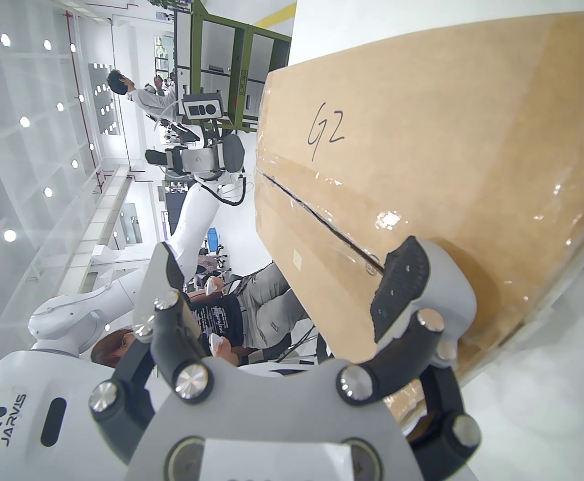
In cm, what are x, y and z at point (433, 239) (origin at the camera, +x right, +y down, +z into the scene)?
(6.5, 0.4, 9.4)

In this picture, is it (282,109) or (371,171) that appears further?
(282,109)

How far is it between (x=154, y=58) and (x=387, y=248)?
683.9 cm

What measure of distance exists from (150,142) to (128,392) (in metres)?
6.77

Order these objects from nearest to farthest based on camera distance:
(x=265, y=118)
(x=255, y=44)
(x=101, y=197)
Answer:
(x=265, y=118)
(x=255, y=44)
(x=101, y=197)

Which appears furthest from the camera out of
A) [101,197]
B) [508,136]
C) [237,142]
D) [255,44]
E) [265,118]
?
[101,197]

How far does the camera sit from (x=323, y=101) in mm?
162

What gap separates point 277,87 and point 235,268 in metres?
3.58

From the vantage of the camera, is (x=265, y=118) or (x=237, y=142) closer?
(x=265, y=118)

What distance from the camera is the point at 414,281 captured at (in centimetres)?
7.5

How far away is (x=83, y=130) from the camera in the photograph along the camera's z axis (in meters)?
5.15

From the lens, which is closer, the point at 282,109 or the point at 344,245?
the point at 344,245

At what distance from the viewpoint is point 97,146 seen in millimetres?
5390

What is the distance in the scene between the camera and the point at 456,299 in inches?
2.74

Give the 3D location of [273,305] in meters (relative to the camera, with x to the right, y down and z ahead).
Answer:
(-0.060, 0.351, 1.024)

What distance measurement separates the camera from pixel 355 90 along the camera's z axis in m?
0.13

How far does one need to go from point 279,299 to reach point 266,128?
86.8 cm

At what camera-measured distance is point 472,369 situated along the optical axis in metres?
0.08

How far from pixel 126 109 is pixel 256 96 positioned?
5.12 meters

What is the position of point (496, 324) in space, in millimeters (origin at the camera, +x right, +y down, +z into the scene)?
(78, 35, 74)

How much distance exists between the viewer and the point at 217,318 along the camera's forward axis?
40.86 inches

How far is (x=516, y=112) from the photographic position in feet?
0.22

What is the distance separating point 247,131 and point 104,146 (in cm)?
598.5
